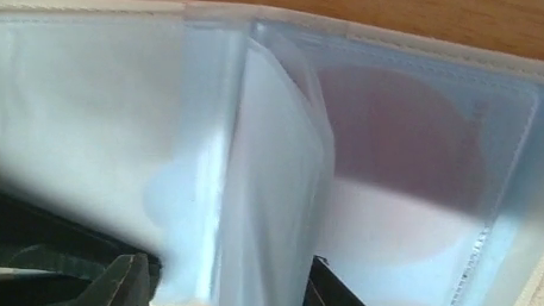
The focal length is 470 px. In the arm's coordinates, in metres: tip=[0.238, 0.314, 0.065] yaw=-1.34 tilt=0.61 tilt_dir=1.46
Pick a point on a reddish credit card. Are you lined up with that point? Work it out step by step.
Reddish credit card: pixel (396, 143)
Going straight down, the gripper lands at: (242, 257)
Offset right in the image ≈ 0.022 m
Offset up in the image ≈ 0.019 m
Image right, in the arm's axes = (cos(yaw), sin(yaw)) = (cos(-1.34), sin(-1.34)) = (0.229, -0.973)
Image up, in the arm's axes = (-sin(yaw), cos(yaw)) = (0.973, 0.229)
Move = offset right × image right + offset up × image up = 0.022 × (0.229, -0.973) + 0.019 × (0.973, 0.229) = (0.024, -0.017) m
Goal = tip + move = (0.238, 0.314) + (0.024, -0.017) = (0.262, 0.297) m
Distance to move = √(0.024² + (-0.017)²) = 0.029 m
Lined up (within 0.02 m)? 0.029 ≥ 0.02, so no
